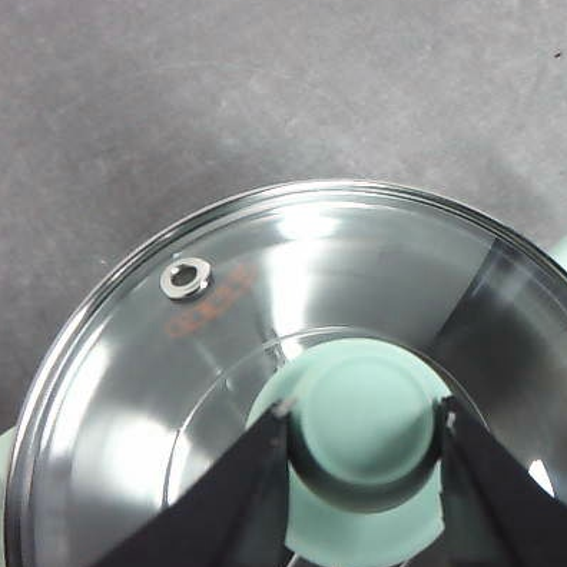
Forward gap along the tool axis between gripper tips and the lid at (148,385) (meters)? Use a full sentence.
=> Along where the gripper points, the separation between its tips and the lid at (148,385) is 0.050 meters.
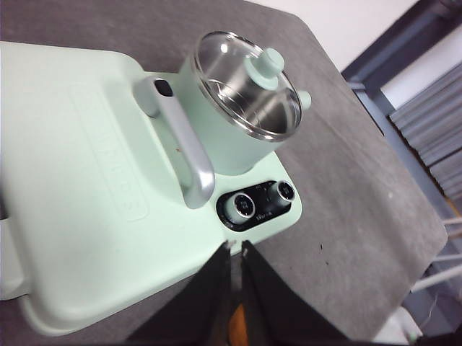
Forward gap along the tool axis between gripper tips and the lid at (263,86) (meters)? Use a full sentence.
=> Along where the gripper points, the separation between its tips and the lid at (263,86) is 0.271 meters.
